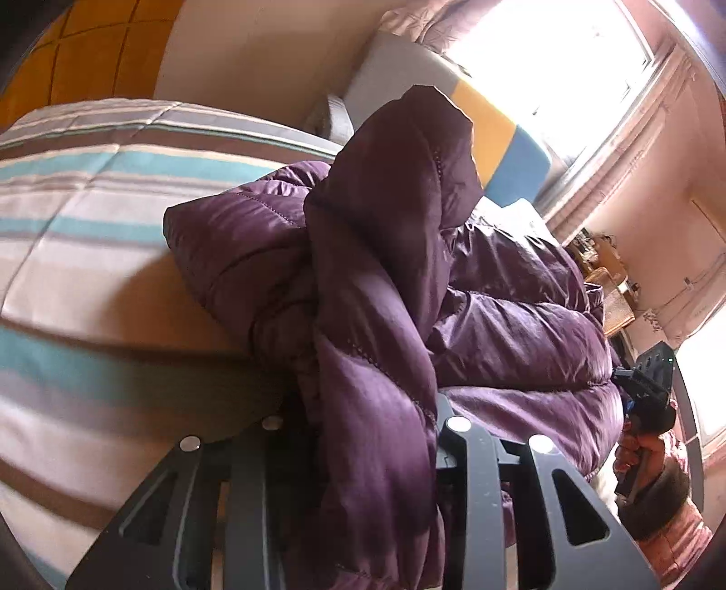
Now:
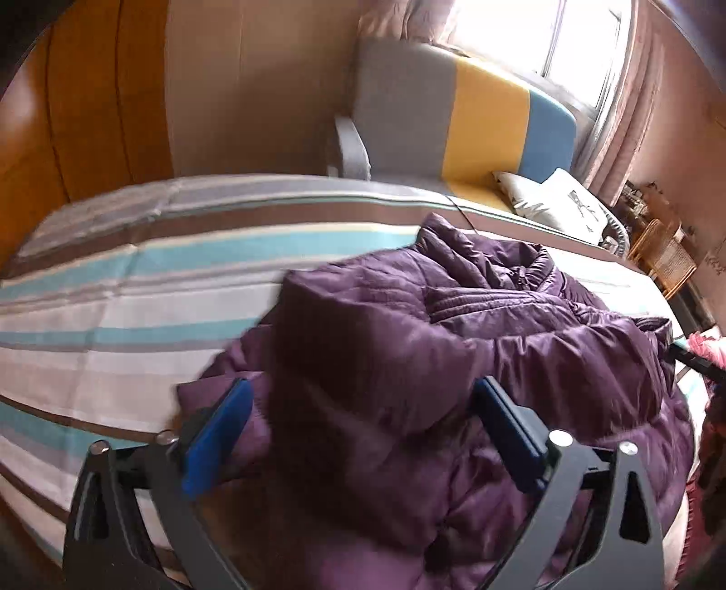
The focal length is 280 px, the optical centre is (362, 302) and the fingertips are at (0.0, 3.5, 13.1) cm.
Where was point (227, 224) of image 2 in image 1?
[220, 148]
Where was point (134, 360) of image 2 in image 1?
[95, 254]
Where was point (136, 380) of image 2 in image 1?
[92, 276]
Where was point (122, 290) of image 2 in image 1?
[95, 183]
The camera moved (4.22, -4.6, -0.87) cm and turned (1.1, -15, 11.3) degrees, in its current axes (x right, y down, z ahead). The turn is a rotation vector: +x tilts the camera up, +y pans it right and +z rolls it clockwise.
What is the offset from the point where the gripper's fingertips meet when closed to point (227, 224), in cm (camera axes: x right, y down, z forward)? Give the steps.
Same point in image 1: (220, 148)
Lens distortion: too large to triangulate
Depth ≈ 29.3 cm
Right of the camera ≈ -15.9 cm
Down from the camera ≈ -9.2 cm
From the fingertips = (right, down, depth) - fingertips = (-15.9, -9.2, 29.3) - (0.0, 3.5, 13.1) = (-15.9, -12.7, 16.2) cm
Between the fingers? no
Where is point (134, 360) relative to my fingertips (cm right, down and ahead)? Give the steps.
Same point in image 1: (95, 254)
Lens distortion: too large to triangulate
Depth ≈ 17.1 cm
Right of the camera ≈ -18.9 cm
Down from the camera ≈ 4.8 cm
From the fingertips = (right, down, depth) - fingertips = (-18.9, 4.8, 17.1) - (0.0, 3.5, 13.1) = (-18.9, 1.3, 4.0) cm
Between the fingers? no
